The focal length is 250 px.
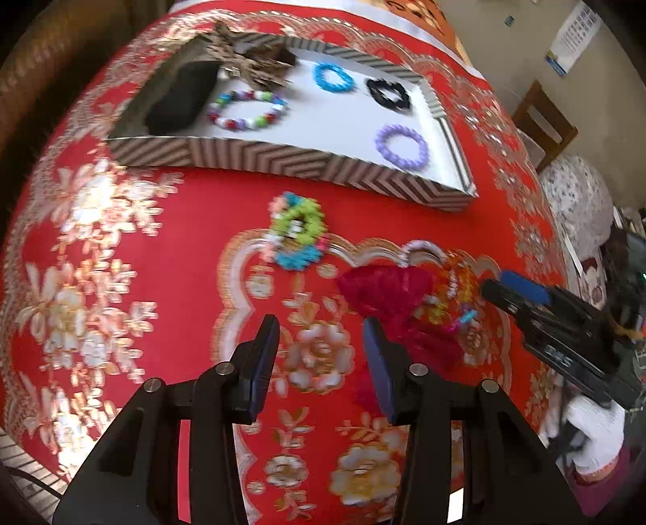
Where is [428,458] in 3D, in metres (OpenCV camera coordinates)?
(0.026, 0.047, 0.042)

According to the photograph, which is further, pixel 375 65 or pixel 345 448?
pixel 375 65

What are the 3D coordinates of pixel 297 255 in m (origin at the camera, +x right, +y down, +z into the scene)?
(-0.015, -0.006, 0.169)

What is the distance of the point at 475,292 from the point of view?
0.21 metres

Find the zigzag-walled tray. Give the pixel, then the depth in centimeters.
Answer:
[283,158], 16.4 centimeters

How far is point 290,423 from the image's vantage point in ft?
0.46

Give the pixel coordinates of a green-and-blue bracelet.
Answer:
(299, 234)

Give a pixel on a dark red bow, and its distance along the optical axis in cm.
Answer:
[383, 291], 16.5 cm

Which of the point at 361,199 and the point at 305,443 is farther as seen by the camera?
the point at 361,199

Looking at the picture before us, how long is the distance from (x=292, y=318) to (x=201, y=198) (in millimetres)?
111

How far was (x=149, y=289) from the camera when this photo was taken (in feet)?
0.46

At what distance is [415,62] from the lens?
0.33 metres

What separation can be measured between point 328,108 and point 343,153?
0.07 m

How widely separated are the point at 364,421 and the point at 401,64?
1.674ft

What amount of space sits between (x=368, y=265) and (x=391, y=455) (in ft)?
0.50

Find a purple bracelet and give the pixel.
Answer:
(401, 146)

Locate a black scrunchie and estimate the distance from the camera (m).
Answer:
[387,95], 0.270 m

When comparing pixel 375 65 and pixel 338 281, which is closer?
pixel 338 281

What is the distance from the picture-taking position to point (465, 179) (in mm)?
210

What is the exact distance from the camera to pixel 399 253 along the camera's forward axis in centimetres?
19.6

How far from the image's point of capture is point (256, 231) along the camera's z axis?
0.17 m

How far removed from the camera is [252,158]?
0.16 meters

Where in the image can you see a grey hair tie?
(423, 248)
